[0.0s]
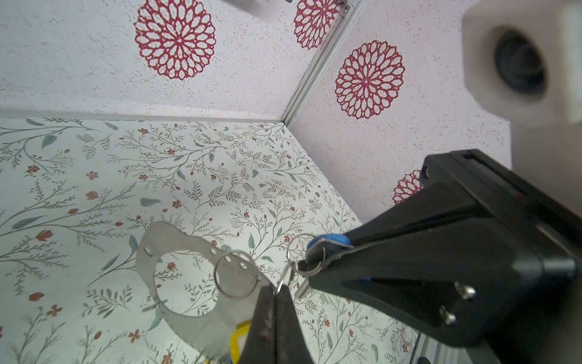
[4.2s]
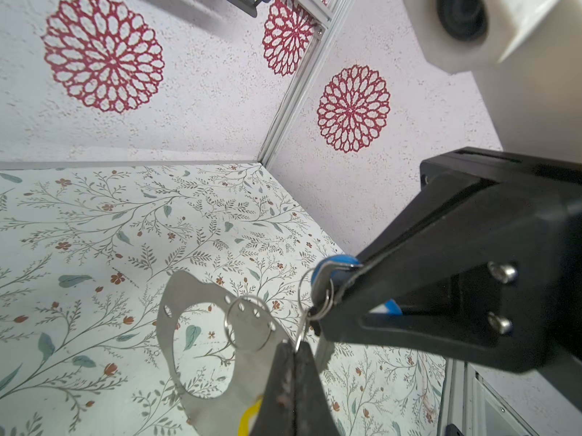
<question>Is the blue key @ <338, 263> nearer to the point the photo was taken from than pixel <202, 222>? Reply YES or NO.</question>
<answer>YES</answer>
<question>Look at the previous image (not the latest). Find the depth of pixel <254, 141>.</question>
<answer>approx. 636 mm</answer>
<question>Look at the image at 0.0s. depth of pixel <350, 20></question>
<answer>approx. 627 mm</answer>
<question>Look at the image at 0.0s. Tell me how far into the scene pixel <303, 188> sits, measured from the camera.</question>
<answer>approx. 611 mm</answer>
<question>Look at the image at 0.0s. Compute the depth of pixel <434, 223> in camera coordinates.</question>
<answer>approx. 94 mm</answer>
